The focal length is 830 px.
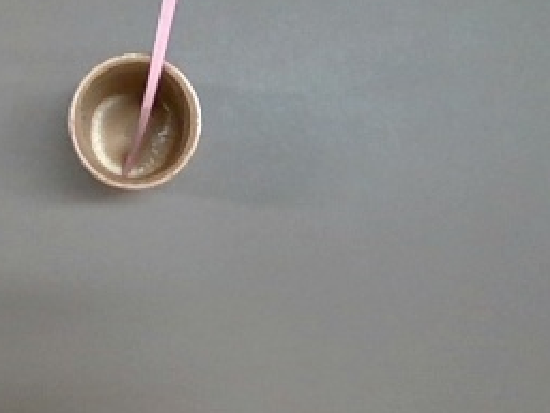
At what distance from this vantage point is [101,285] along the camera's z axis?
622 mm

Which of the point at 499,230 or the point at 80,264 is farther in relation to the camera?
the point at 499,230

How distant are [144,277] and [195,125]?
0.14 m

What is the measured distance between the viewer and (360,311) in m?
0.66

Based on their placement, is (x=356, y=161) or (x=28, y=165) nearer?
(x=28, y=165)

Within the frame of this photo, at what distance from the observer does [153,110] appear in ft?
1.95

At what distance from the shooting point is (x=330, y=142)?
64.7 centimetres

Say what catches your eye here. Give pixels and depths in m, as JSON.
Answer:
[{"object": "wooden cup", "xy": [138, 123], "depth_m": 0.591}]

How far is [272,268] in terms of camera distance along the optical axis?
2.113 feet

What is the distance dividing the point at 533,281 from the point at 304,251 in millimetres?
182

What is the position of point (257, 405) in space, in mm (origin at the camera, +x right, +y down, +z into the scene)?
(-14, 157, 647)

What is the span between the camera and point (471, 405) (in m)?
0.68

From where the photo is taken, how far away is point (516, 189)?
673mm

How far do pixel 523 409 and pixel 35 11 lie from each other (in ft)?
1.60

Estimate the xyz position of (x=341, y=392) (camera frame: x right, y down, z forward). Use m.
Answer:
(0.051, 0.147, 0.658)

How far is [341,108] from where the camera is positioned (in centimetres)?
64.7

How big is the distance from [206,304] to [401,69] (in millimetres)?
230
